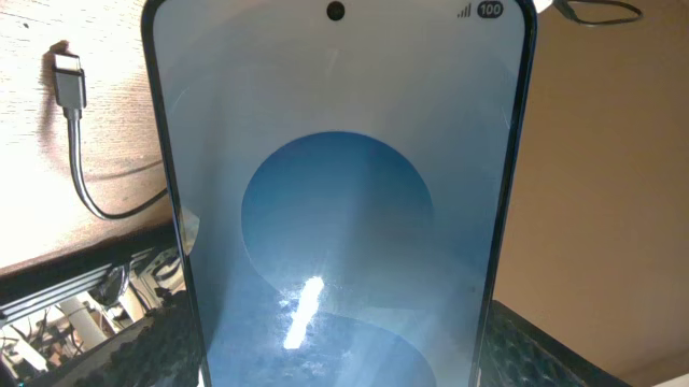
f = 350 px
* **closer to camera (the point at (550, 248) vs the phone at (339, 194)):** phone at (339, 194)
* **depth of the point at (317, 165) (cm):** 7.7
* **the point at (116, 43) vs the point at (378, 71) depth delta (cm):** 8.4
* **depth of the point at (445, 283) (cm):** 8.7
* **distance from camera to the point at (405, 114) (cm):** 7.3
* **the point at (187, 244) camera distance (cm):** 8.4
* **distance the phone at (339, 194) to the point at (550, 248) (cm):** 85.9
